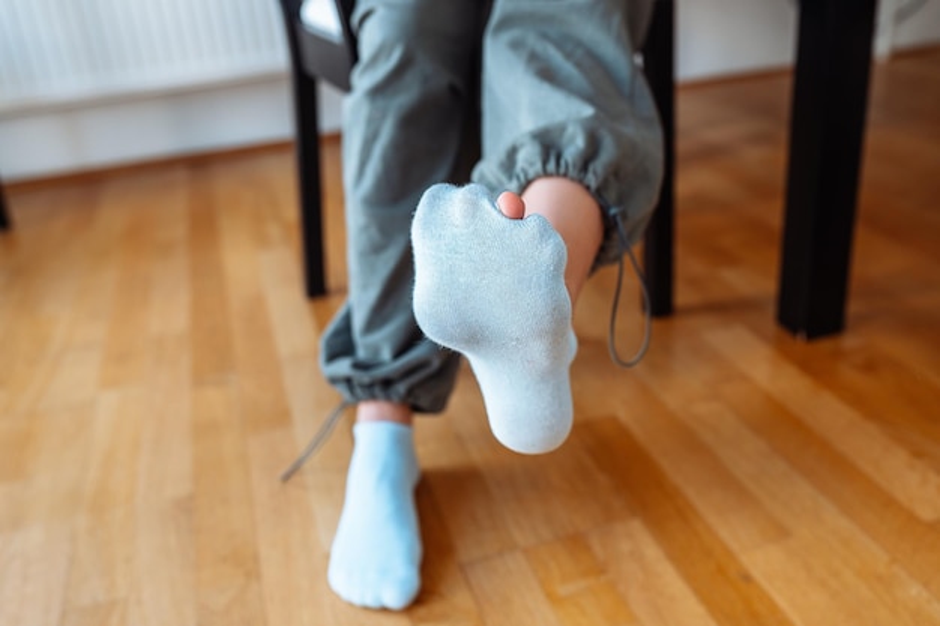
### Which of the black chair leg at pixel 310,185 or the light blue sock at pixel 499,308 is the shorter distance from the camera?
Closer: the light blue sock

